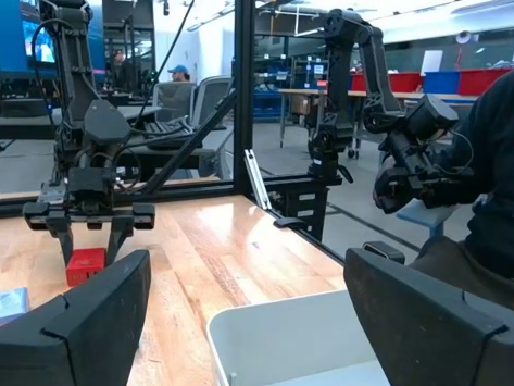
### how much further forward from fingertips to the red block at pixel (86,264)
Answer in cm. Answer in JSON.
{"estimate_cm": 30.4}

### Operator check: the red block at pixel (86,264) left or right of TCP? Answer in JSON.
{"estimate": "left"}

